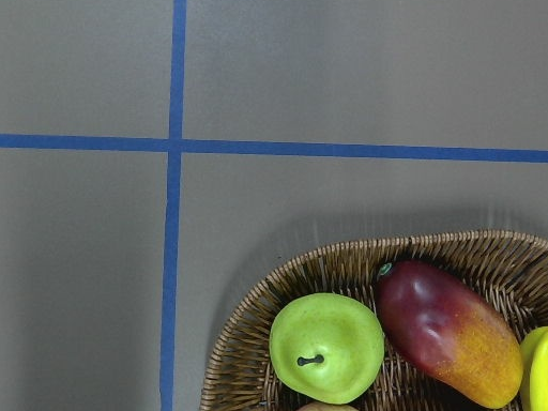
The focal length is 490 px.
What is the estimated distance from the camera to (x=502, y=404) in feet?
1.06

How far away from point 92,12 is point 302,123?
7.16 inches

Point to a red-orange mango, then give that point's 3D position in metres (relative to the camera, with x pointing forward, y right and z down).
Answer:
(450, 329), at (0.313, 0.112, 0.078)

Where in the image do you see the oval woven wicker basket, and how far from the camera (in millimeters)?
(242, 347), 343 millimeters

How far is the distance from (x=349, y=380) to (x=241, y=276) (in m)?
0.11

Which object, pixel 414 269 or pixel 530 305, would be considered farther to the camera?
pixel 530 305

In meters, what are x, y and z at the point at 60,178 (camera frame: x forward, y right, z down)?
(0.366, -0.159, -0.020)

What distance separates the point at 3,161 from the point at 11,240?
59 mm

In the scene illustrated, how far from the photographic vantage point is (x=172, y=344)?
365 millimetres

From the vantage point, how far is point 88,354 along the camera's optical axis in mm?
359

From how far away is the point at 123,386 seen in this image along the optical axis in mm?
359

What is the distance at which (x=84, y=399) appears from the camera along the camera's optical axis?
14.02 inches

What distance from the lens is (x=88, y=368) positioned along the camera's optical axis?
1.175ft

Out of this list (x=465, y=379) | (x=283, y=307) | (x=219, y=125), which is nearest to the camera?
(x=465, y=379)

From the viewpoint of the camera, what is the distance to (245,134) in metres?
0.38

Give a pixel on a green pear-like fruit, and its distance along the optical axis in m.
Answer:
[326,349], 0.301 m

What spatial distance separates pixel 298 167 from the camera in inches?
15.01

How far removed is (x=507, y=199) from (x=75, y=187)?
1.095 feet

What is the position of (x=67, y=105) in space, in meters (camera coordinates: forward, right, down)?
(0.371, -0.155, -0.075)

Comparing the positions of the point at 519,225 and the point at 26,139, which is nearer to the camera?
the point at 26,139
